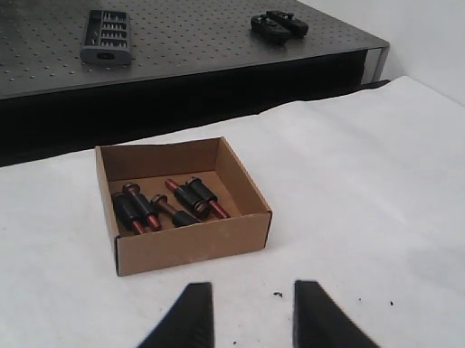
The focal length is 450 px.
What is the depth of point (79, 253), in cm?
42.4
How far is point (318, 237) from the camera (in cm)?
48.8
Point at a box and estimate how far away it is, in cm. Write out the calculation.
Pixel: (193, 242)
Opposite edges: (104, 212), (254, 184)
Apparent size = √((254 − 104)² + (212 − 184)²) = 153 px
True size ≈ 15.1 cm
Depth = focal length × true size / apparent size = 450 × 15.1 / 153 = 44.4 cm
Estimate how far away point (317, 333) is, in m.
0.088
